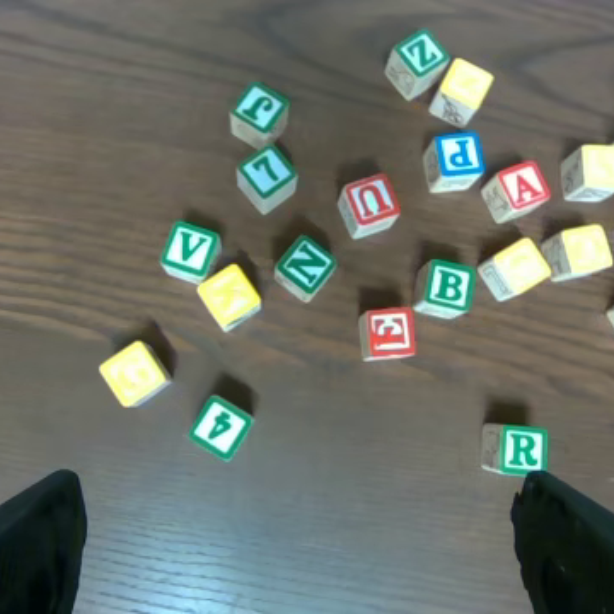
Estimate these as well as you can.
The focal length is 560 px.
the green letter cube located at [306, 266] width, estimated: 1.2 inches
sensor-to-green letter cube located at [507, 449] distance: 13.5 inches
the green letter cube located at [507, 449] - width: 1.6 inches
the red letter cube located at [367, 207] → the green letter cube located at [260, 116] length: 3.7 inches
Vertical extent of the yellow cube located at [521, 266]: 1.2 inches
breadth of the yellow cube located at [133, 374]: 1.2 inches
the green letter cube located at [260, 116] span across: 1.3 inches
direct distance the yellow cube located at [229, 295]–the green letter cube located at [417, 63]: 8.2 inches
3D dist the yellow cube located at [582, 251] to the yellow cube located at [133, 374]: 11.9 inches
